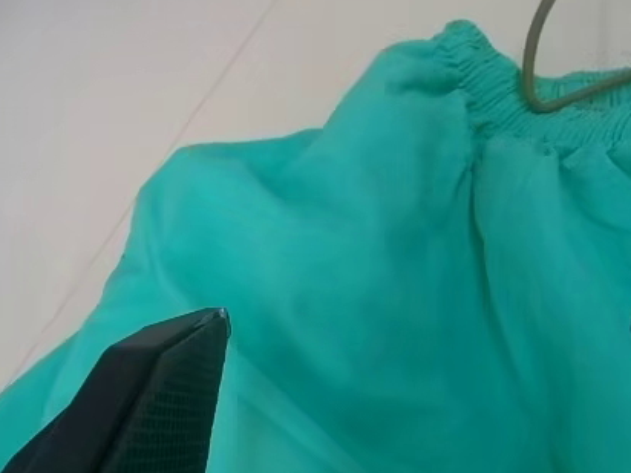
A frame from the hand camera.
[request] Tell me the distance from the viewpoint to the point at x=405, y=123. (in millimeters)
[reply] approximately 202 millimeters
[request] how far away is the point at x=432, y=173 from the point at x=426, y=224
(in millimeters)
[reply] approximately 20 millimeters
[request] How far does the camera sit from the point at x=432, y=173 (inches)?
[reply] approximately 7.7 inches
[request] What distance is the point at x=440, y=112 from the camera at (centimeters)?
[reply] approximately 21.1 centimeters
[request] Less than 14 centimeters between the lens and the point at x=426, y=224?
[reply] no
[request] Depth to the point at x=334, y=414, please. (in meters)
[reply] approximately 0.154 meters
